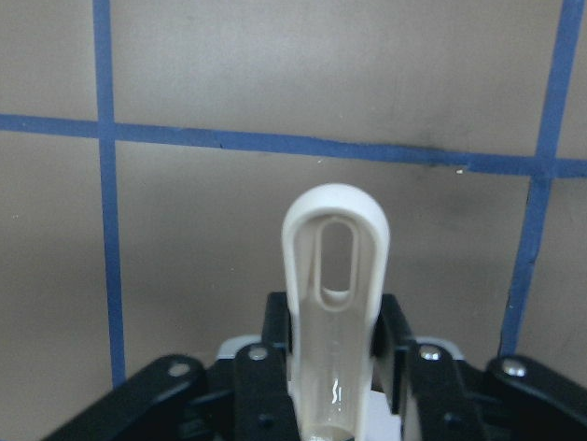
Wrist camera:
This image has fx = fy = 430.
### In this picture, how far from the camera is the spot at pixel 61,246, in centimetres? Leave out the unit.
27.2

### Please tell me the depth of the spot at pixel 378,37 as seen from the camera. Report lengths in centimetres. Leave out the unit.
21.7

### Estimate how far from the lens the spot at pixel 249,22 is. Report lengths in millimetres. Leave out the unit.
226

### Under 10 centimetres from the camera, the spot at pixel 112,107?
no

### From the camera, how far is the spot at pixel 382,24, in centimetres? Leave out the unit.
21.5

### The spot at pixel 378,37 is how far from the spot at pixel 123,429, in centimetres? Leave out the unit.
20.3

